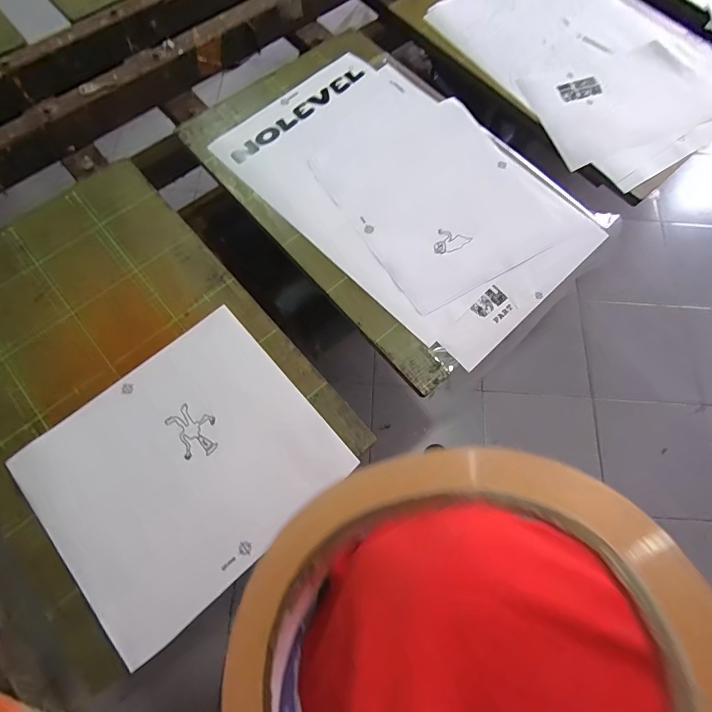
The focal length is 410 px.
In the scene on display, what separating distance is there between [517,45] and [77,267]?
84.3 cm

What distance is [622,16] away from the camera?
30.48 inches

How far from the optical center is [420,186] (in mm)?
637

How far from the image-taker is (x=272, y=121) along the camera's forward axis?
668 mm

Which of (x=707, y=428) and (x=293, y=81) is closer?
(x=293, y=81)

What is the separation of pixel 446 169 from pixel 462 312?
0.802 feet

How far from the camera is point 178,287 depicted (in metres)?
0.571

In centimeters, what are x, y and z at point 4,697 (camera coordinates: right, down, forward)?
(-90.7, 88.3, 105.0)

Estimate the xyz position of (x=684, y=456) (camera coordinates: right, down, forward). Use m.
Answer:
(1.129, 0.344, 1.400)

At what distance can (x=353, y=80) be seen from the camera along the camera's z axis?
704 mm

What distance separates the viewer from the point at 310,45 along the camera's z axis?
0.760m

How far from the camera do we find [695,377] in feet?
6.189

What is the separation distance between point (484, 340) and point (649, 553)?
497 mm

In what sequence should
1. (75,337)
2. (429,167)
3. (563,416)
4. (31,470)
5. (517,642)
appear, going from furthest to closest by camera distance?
(563,416)
(429,167)
(75,337)
(31,470)
(517,642)

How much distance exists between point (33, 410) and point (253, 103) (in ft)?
1.882

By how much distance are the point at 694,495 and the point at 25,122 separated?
1.956 m

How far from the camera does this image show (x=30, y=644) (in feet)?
3.858

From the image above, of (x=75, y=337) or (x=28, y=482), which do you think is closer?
(x=28, y=482)

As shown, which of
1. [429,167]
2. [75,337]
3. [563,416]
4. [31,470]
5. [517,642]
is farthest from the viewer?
[563,416]

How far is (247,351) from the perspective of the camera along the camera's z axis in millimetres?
548

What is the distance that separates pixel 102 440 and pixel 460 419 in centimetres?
121.6

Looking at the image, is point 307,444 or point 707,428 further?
point 707,428

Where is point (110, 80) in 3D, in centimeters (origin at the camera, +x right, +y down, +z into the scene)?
(-37.9, -42.6, 62.9)
